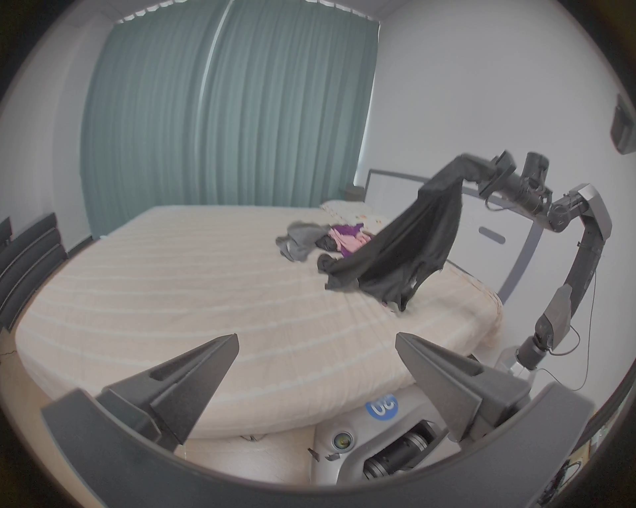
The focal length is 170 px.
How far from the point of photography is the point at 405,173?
1.164 metres

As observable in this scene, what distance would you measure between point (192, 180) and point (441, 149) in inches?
82.33

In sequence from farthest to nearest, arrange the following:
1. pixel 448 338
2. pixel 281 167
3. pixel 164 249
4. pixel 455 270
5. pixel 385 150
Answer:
pixel 281 167
pixel 385 150
pixel 455 270
pixel 164 249
pixel 448 338

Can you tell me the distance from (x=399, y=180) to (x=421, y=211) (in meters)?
1.111

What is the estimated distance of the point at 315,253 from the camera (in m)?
0.760

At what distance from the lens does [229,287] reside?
0.475 m

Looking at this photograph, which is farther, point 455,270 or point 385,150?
point 385,150

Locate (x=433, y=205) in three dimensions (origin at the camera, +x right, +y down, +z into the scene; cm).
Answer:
(23.2, -9.6, 29.6)

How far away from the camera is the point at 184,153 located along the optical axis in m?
1.229

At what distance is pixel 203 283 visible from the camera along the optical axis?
46.4cm

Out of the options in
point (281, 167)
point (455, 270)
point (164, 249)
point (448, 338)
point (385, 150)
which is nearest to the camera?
point (448, 338)

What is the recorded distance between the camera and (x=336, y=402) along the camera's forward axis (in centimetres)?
26.5

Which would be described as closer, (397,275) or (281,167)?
(397,275)

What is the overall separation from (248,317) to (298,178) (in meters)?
1.629

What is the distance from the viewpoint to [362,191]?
169.2 centimetres

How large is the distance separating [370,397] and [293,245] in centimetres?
55.4

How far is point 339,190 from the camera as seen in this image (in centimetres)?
196.0

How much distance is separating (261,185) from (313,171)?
56.8 cm

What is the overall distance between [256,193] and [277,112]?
0.841 m

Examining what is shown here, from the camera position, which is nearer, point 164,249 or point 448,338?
point 448,338

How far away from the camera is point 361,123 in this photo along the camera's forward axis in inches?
62.57

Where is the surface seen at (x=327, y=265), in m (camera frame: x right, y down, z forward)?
(0.035, 0.042, 0.611)

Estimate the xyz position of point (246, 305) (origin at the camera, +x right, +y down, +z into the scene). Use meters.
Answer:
(-0.189, 0.138, 0.429)
